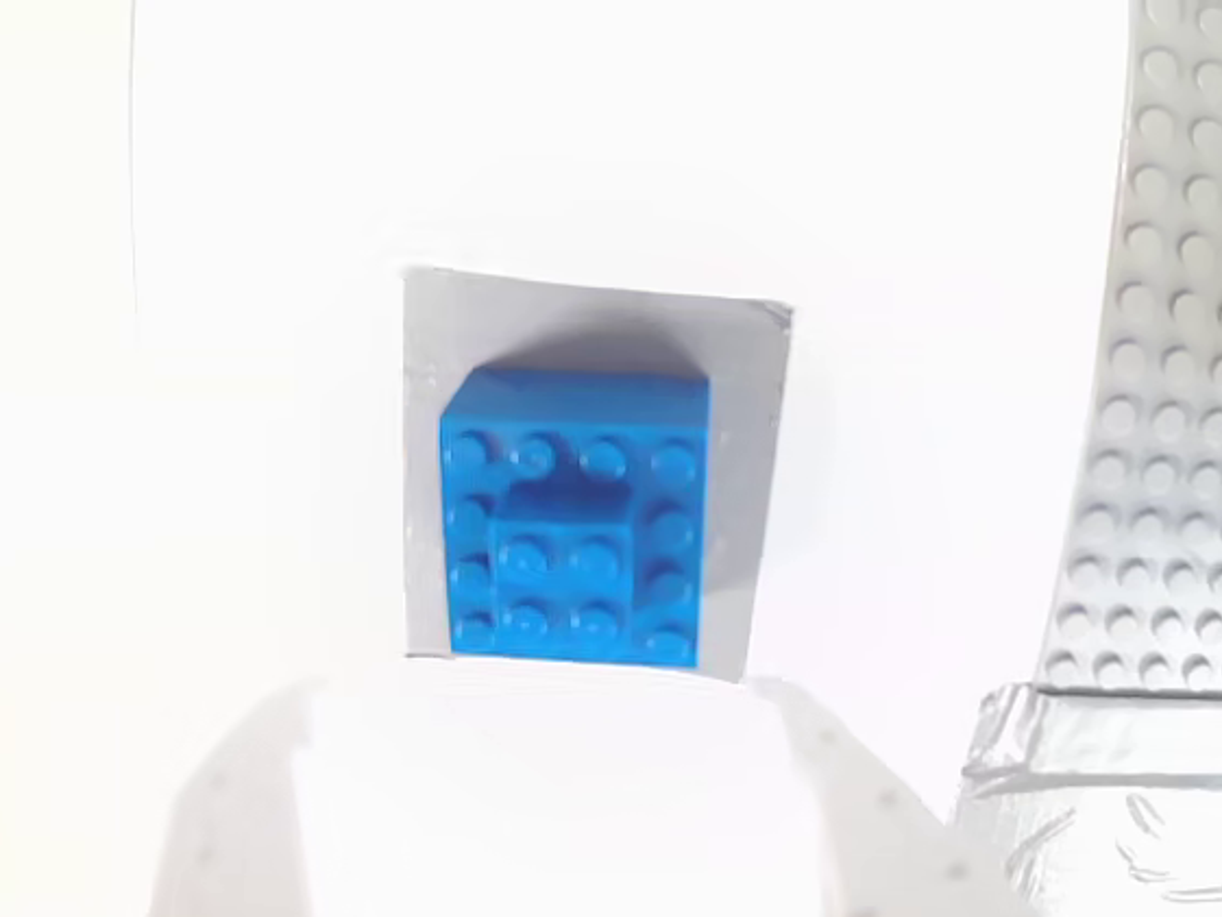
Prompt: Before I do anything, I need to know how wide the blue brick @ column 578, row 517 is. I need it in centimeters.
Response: 3.1

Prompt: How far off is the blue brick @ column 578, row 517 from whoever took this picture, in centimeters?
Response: 13.7

